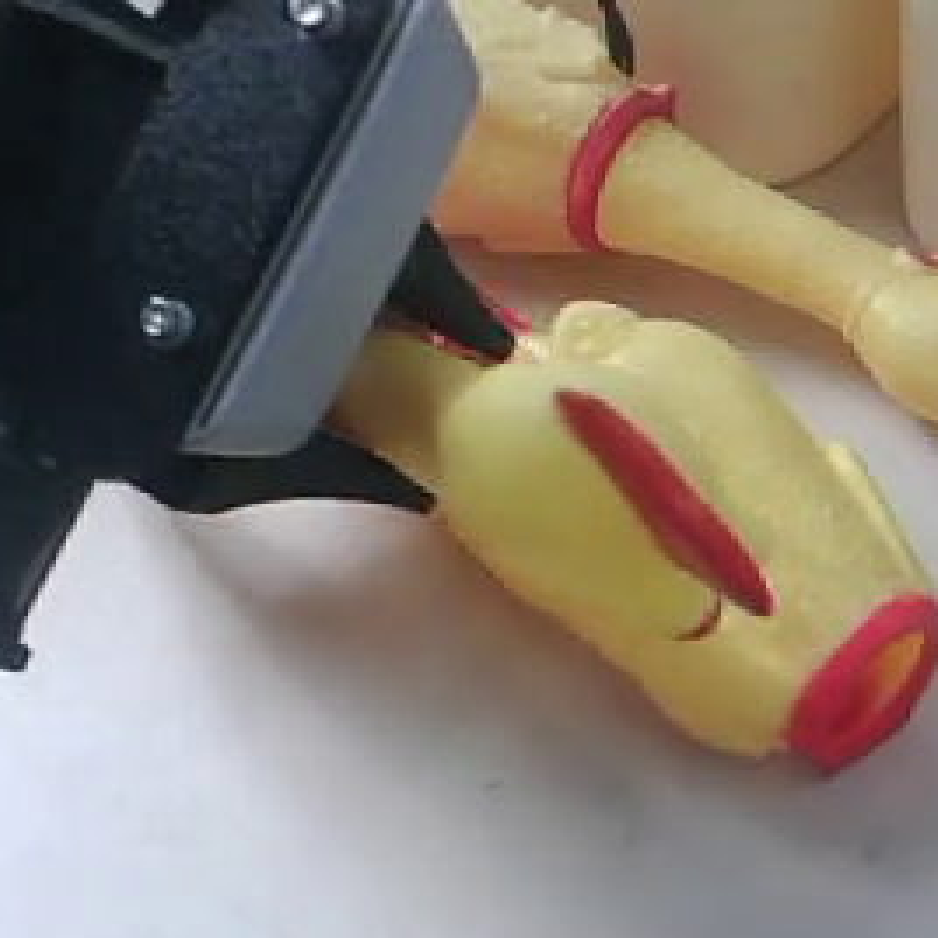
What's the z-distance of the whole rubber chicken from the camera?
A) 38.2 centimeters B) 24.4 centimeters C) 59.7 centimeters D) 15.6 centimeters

A)

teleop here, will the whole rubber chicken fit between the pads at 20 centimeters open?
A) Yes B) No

A)

